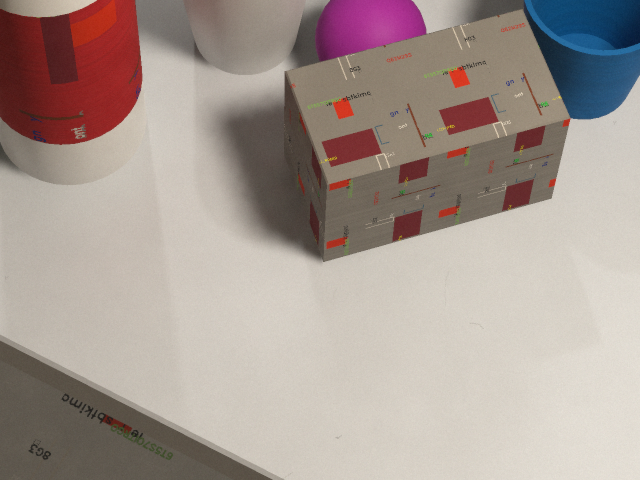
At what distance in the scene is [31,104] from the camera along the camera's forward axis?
3.317ft

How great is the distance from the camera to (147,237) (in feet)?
3.487

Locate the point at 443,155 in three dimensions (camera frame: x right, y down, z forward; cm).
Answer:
(5.8, -3.9, 100.0)

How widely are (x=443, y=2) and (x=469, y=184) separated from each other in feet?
0.456

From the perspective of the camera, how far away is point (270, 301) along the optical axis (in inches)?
41.24

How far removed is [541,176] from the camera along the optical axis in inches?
41.41

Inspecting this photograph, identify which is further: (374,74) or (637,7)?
(637,7)

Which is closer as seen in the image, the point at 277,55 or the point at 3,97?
the point at 3,97

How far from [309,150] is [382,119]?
0.037 meters

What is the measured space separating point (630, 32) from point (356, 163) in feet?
0.624

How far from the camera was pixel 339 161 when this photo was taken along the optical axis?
3.261 ft

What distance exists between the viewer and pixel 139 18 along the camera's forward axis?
1124mm

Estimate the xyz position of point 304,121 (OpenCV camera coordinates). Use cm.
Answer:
(-0.7, -5.5, 100.4)

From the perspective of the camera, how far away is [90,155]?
41.51 inches

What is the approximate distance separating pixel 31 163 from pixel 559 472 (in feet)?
0.986

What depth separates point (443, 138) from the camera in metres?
1.001

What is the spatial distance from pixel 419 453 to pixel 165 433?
0.401ft

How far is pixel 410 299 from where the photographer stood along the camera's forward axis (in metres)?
1.050

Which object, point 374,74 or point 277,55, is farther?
point 277,55

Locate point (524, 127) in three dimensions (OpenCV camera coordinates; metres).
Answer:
(0.096, -0.053, 1.005)

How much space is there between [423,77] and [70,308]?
0.205 m
